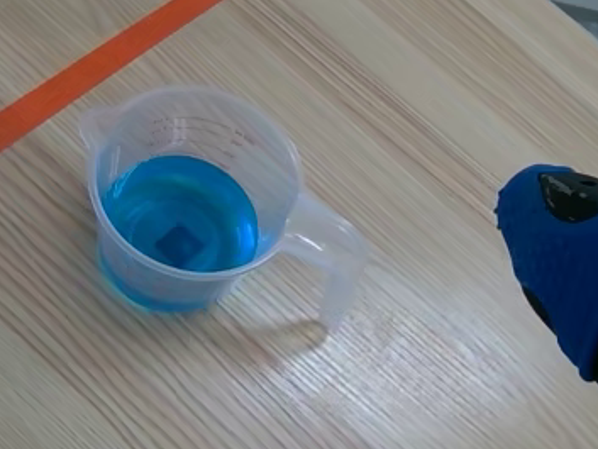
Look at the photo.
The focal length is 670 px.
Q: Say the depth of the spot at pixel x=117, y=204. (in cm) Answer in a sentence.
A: The spot at pixel x=117, y=204 is at a depth of 34.0 centimetres.
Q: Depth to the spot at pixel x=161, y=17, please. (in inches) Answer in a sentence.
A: In camera coordinates, the spot at pixel x=161, y=17 has a depth of 16.6 inches.
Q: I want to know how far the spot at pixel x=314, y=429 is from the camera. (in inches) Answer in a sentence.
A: The range from the camera to the spot at pixel x=314, y=429 is 13.7 inches.
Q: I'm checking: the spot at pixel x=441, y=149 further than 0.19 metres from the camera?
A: Yep
